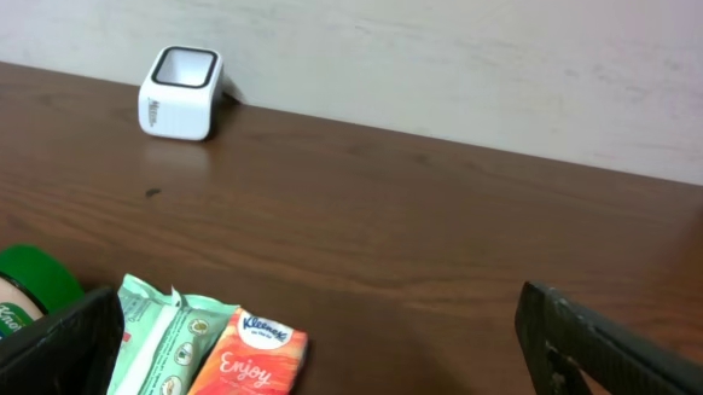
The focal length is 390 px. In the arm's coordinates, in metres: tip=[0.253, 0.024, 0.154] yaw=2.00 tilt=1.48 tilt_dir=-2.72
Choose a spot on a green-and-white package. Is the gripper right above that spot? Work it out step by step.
Green-and-white package: pixel (175, 323)
Spot straight below the gripper: below the picture
Error right in the picture ≈ -0.071 m
Error up in the picture ≈ 0.095 m
Picture right, in the arm's axes = (cos(yaw), sin(yaw)) = (cos(2.00), sin(2.00)) = (-0.416, 0.909)
Picture up, in the arm's axes = (-sin(yaw), cos(yaw)) = (-0.909, -0.416)
Move = error right × picture right + error up × picture up = -0.071 × (-0.416, 0.909) + 0.095 × (-0.909, -0.416) = (-0.057, -0.104) m
New position = tip + move = (0.253, 0.024) + (-0.057, -0.104) = (0.196, -0.080) m
Distance to move = √((-0.057)² + (-0.104)²) = 0.119 m
Lined up (within 0.02 m)? 0.119 ≥ 0.02, so no
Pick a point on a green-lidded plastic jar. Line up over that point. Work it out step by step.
Green-lidded plastic jar: pixel (19, 286)
Spot straight below the gripper: below the picture
Error right in the picture ≈ -0.152 m
Error up in the picture ≈ 0.088 m
Picture right, in the arm's axes = (cos(yaw), sin(yaw)) = (cos(2.00), sin(2.00)) = (-0.416, 0.909)
Picture up, in the arm's axes = (-sin(yaw), cos(yaw)) = (-0.909, -0.416)
Move = error right × picture right + error up × picture up = -0.152 × (-0.416, 0.909) + 0.088 × (-0.909, -0.416) = (-0.017, -0.175) m
New position = tip + move = (0.253, 0.024) + (-0.017, -0.175) = (0.236, -0.151) m
Distance to move = √((-0.017)² + (-0.175)²) = 0.176 m
Lined up before the move (within 0.02 m)? 0.176 ≥ 0.02, so no
